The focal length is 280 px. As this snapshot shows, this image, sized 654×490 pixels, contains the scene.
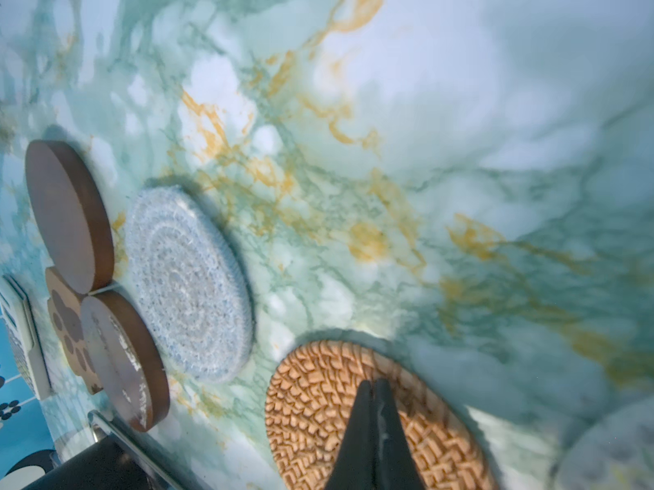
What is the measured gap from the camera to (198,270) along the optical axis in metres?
0.149

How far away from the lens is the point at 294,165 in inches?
4.09

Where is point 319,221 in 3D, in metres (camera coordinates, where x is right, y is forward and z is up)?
(-0.002, 0.103, 0.008)

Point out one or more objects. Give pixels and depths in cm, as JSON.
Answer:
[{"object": "rattan coaster", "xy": [316, 407], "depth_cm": 11.9}]

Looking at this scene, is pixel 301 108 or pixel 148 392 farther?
pixel 148 392

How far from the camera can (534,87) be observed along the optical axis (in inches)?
2.17

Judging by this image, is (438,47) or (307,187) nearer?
(438,47)

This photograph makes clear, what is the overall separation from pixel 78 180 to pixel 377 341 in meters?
0.223

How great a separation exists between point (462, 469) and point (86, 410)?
475 mm

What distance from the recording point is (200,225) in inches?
5.38

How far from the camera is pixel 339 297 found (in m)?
0.105

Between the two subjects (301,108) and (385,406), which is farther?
(301,108)

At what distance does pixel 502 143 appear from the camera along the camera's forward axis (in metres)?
0.062

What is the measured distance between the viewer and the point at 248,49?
0.104m

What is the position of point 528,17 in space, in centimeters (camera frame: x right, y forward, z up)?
(4.5, 5.3, 4.8)

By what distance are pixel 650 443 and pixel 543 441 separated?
0.079ft

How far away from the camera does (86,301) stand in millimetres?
248

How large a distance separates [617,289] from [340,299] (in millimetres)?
81
